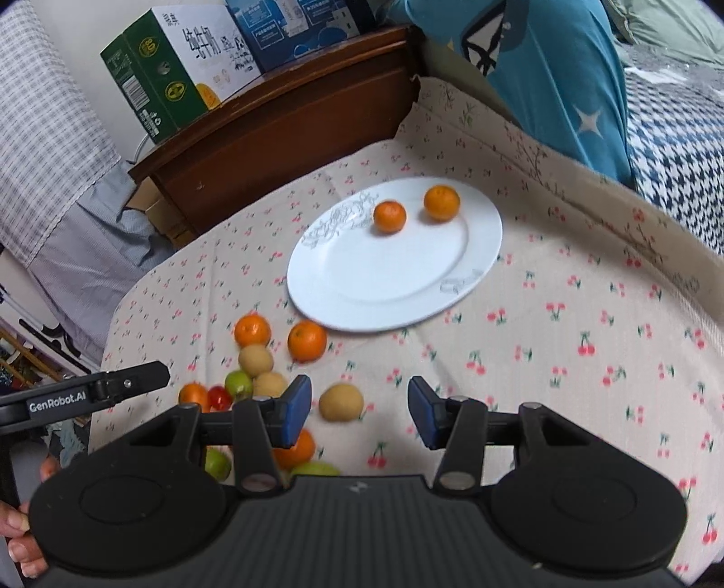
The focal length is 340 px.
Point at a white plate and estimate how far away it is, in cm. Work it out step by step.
Position in the image: (353, 278)
Opposite edges: (290, 295), (499, 214)
Size in pixels = sqrt((499 - 290)**2 + (295 - 214)**2) = 224 px
Real size ~ 19.8 cm
Distance = focal length * real size / size in pixels = 340 * 19.8 / 224 = 30.1 cm
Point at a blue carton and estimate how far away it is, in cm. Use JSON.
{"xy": [283, 31], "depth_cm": 49.2}
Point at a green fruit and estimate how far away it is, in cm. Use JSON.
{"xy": [217, 466], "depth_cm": 20.7}
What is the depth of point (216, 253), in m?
0.432
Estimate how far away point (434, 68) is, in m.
0.366
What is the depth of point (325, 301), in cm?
28.2
